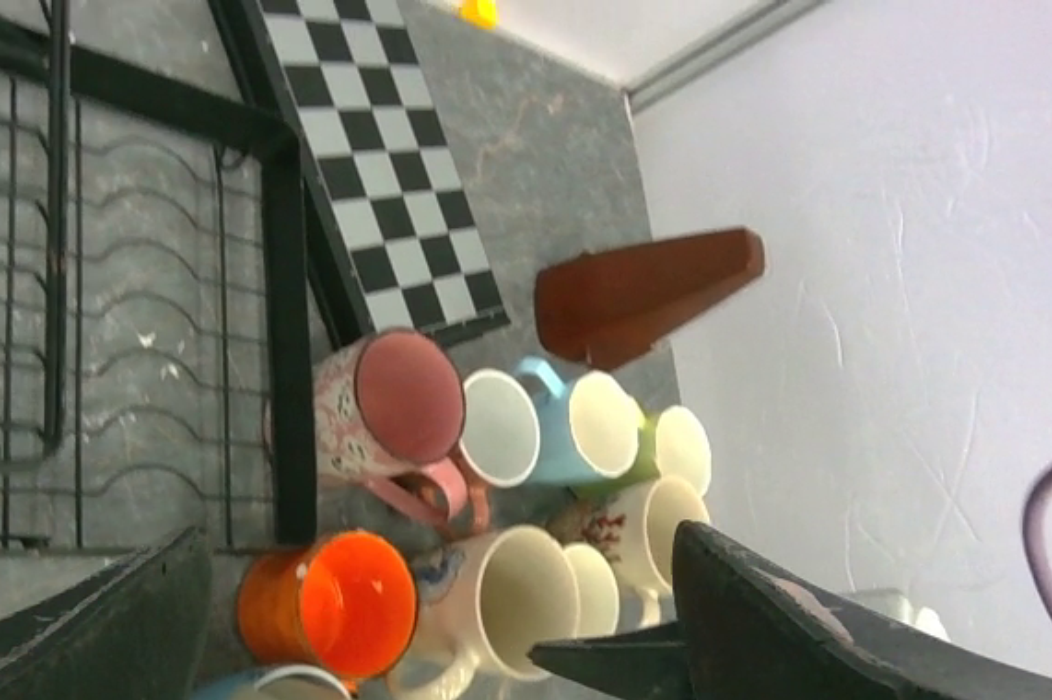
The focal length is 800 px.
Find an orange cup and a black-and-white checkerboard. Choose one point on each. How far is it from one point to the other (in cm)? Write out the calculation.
Orange cup: pixel (325, 597), depth ≈ 51.7 cm
Black-and-white checkerboard: pixel (369, 120), depth ≈ 61.5 cm
Gap across the image ≈ 35.1 cm
Depth gap = 61.5 - 51.7 = 9.8 cm
Distance = √(gap across the image² + depth gap²) = √(35.1² + 9.8²) = 36.4 cm
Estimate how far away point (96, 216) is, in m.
0.478
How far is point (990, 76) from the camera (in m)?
0.709
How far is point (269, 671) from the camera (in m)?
0.417
